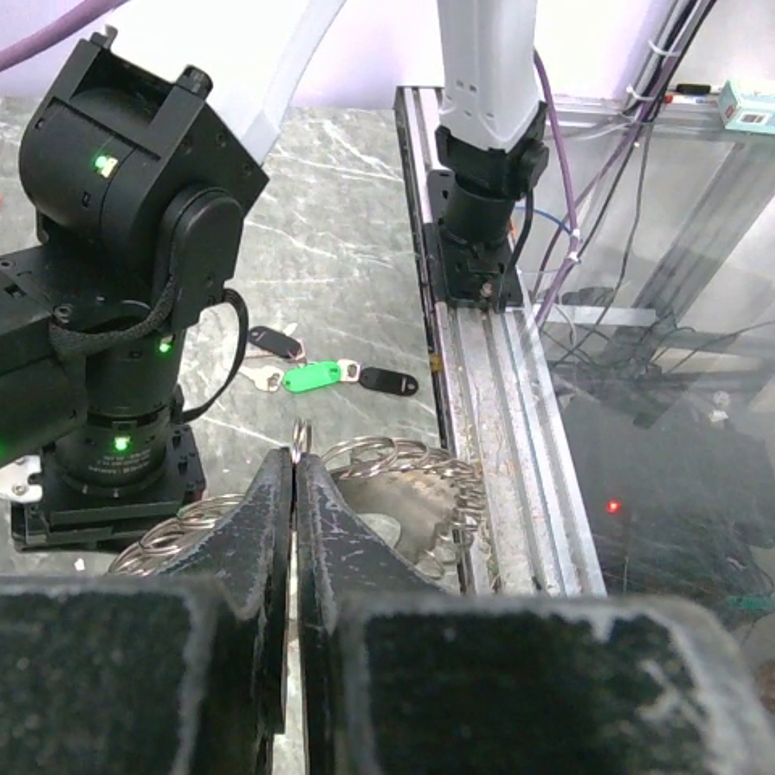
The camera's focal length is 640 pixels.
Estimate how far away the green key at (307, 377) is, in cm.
54.1
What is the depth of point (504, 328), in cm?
56.4
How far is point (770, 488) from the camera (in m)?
0.476
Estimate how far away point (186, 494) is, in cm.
34.8
